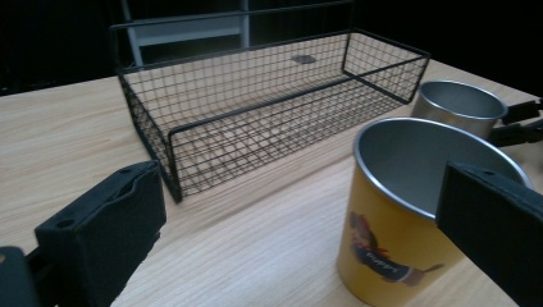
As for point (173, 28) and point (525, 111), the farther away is point (173, 28).
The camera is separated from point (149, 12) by 175.3 cm.
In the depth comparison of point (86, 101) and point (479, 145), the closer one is point (479, 145).
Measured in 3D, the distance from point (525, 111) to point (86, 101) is 59.7 cm.
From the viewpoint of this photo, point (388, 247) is 14.4 cm away.
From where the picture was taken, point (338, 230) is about 24.2 cm away.
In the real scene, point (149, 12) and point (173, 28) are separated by 25.1 cm, point to point.
